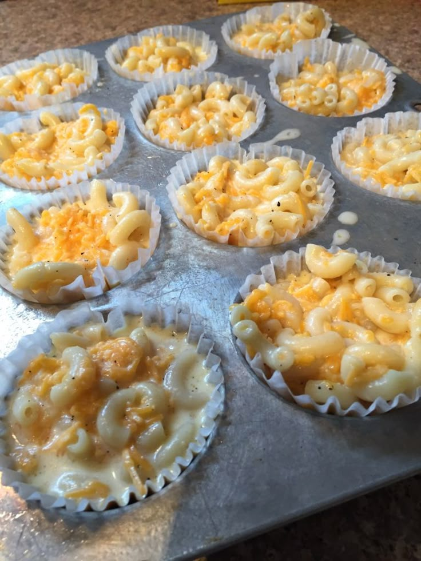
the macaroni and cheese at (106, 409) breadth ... 6.7 cm
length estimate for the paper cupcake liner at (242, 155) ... 7.0 cm
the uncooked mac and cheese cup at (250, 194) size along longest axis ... 6.5 cm
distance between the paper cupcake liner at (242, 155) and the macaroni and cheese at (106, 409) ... 13.7 cm
